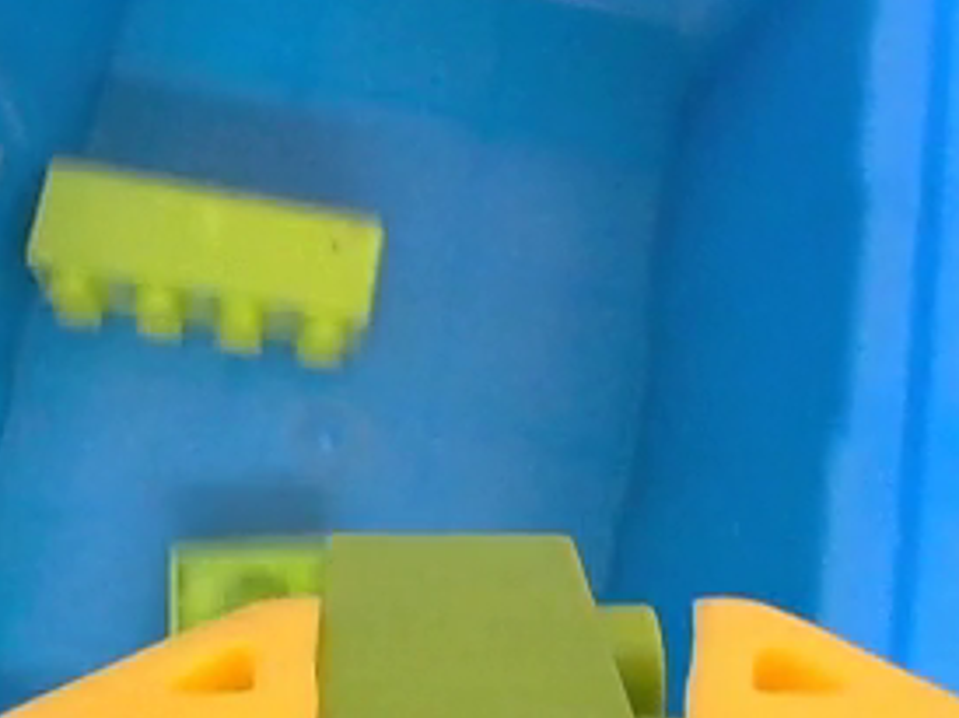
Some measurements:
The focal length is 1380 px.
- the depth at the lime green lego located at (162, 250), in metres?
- 0.255 metres
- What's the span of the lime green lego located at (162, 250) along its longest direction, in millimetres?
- 64 millimetres
